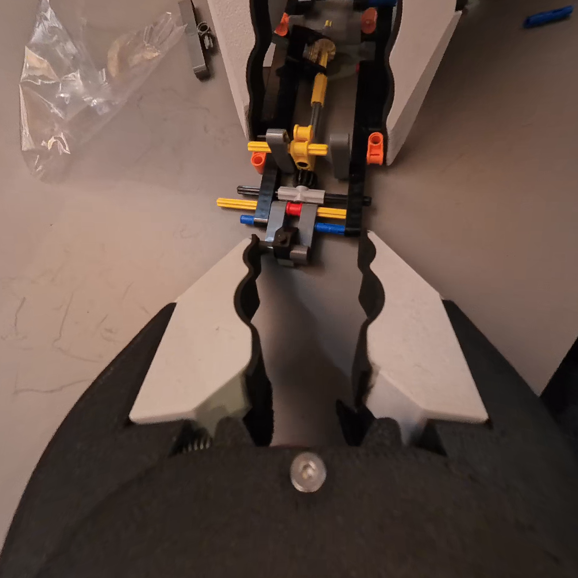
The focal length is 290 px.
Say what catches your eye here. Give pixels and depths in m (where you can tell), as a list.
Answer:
- loose grey beam [196, 38]: 0.168 m
- small grey-and-black bracket [288, 243]: 0.134 m
- clear plastic bag [73, 80]

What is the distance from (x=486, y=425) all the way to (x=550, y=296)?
0.115m

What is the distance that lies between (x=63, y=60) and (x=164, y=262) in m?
0.154

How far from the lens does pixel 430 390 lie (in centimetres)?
6.6

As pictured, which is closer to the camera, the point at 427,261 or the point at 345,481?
the point at 345,481

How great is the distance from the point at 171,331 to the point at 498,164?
0.564 ft

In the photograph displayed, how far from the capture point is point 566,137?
0.451 feet

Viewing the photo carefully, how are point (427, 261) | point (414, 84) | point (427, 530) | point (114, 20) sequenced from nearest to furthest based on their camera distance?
point (427, 530), point (414, 84), point (427, 261), point (114, 20)

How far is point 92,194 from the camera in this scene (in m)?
0.174

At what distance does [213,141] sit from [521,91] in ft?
0.569

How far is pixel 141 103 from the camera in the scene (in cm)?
17.7

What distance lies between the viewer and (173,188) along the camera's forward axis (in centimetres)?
16.8

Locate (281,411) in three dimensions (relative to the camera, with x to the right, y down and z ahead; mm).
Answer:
(-2, 57, 146)

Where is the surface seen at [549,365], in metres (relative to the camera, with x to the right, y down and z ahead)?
(0.121, 0.034, 0.129)

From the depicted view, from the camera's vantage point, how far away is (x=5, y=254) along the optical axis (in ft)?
0.581

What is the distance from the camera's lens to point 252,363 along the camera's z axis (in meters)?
0.075

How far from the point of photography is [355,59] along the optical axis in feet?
0.524

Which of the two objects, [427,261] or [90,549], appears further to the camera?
[427,261]
